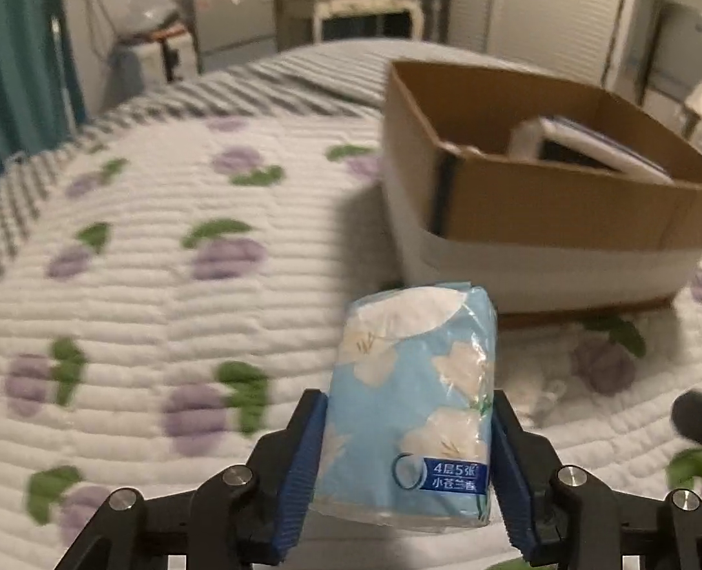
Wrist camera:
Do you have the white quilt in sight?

yes

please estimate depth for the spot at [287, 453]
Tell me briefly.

It's roughly 8.6 cm from the lens.

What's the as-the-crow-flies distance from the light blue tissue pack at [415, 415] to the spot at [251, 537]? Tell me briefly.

My estimate is 5.1 cm.

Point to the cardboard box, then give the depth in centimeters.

[547, 228], 16.5 cm

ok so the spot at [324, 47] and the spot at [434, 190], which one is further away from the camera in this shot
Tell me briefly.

It would be the spot at [324, 47].

